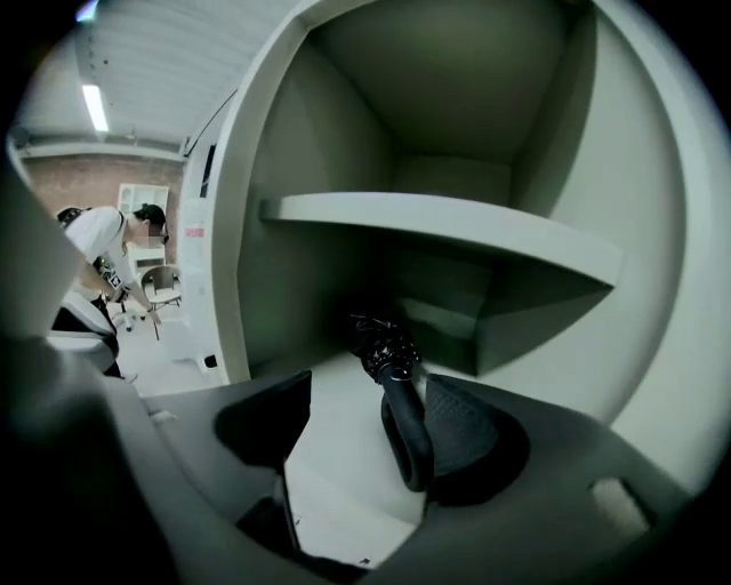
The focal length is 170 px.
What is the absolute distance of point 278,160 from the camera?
0.145 m

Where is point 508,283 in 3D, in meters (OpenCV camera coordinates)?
(0.229, -0.009, 0.233)

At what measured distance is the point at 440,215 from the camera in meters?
0.081

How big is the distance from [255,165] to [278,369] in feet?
0.815

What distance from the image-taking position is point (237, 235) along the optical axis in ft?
0.389

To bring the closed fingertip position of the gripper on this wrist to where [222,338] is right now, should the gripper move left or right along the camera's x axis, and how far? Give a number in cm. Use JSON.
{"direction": "left", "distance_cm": 12.8}

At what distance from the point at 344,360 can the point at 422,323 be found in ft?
0.866

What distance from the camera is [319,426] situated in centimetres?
15.0

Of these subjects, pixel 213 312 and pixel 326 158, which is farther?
pixel 326 158

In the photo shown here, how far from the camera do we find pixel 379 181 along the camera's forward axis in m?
0.339

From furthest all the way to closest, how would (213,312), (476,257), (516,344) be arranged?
(476,257) > (516,344) > (213,312)

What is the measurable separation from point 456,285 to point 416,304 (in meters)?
0.115

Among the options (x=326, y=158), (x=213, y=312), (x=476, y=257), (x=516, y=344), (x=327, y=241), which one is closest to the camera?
(x=213, y=312)

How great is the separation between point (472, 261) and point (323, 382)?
389 mm

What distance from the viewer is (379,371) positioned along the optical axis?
18.5 cm

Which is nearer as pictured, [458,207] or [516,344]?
[458,207]

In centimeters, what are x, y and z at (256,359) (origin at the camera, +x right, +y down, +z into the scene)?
(-14.9, 9.4, 19.9)

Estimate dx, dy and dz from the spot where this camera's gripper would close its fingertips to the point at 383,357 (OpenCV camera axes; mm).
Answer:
(26, 27, 89)

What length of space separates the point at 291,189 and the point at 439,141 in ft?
1.102

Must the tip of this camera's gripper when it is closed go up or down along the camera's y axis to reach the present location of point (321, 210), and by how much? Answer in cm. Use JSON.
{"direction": "up", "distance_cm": 10.8}

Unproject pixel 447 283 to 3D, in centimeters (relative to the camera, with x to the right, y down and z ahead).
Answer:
(19.8, -1.4, 40.6)

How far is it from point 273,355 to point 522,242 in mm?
292

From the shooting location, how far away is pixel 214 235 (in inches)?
4.14

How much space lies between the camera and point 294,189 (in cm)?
17.6

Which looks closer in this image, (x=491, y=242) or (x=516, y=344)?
(x=491, y=242)

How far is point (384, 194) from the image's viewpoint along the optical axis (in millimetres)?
92

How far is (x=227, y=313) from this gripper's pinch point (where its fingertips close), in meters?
0.124
